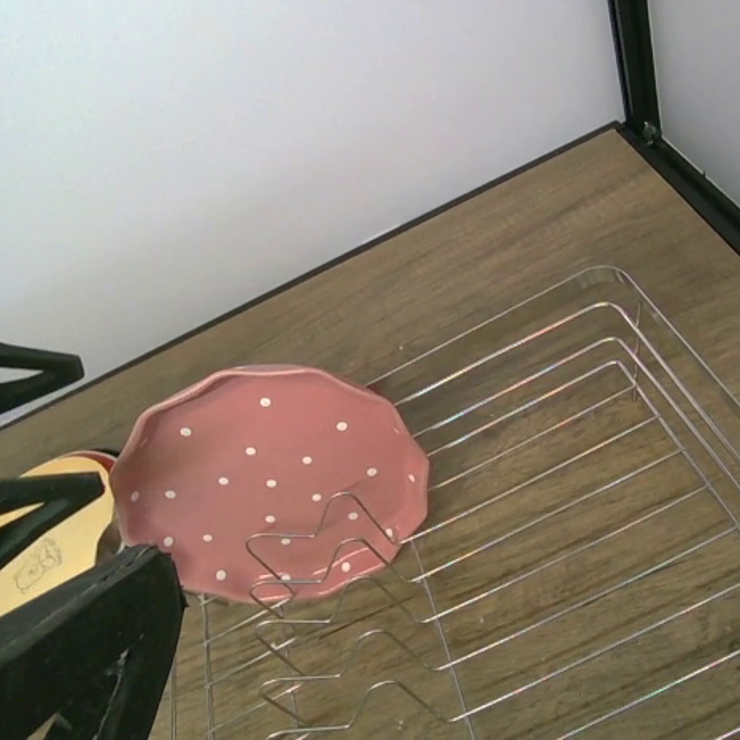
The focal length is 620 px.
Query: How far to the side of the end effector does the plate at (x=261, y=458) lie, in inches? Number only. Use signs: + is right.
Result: -5.0
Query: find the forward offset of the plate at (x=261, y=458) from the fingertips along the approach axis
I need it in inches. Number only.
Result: 10.0
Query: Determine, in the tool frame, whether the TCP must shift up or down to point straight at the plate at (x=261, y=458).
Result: down
